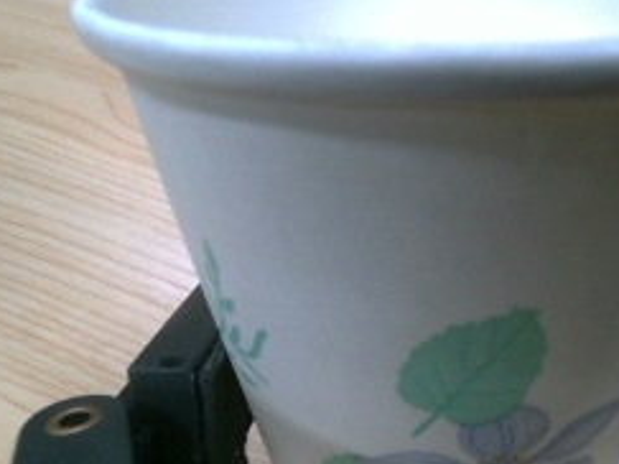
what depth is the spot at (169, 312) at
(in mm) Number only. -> 146
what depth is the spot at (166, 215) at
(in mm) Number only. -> 168
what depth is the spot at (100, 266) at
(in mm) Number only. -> 159
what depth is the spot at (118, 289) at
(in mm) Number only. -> 153
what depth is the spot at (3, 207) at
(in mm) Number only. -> 180
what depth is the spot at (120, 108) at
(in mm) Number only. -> 206
